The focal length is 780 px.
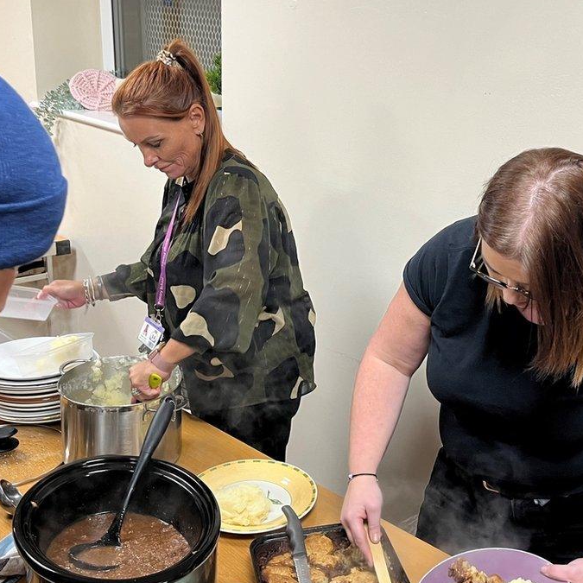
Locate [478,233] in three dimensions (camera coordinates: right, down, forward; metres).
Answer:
(0.33, -0.10, 1.40)

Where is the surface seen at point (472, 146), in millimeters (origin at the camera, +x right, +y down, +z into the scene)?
(474, -381, 2047)

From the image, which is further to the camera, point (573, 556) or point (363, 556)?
point (573, 556)

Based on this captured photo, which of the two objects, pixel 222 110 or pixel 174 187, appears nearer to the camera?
pixel 174 187

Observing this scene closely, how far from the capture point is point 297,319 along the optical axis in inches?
80.4

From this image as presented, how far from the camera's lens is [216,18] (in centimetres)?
322

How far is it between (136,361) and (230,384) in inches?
12.5

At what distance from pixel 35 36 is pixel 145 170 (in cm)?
94

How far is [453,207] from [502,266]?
83cm

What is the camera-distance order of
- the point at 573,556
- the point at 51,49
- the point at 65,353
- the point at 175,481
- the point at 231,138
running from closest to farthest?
the point at 175,481 < the point at 573,556 < the point at 65,353 < the point at 231,138 < the point at 51,49

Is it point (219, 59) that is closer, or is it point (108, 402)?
point (108, 402)

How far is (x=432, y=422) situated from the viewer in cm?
235

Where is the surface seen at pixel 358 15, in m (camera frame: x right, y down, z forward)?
(0.19, -0.80, 2.22)

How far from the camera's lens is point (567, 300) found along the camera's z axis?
4.32ft

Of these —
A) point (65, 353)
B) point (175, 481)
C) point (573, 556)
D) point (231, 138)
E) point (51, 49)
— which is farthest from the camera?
point (51, 49)

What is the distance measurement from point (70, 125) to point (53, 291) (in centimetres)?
170

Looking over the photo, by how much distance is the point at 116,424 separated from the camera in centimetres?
147

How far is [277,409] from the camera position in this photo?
6.77ft

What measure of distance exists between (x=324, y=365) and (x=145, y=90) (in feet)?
3.93

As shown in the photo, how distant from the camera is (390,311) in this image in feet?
5.65

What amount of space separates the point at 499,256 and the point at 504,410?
0.38 meters

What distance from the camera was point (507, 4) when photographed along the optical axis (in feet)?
6.23

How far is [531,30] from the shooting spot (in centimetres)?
187
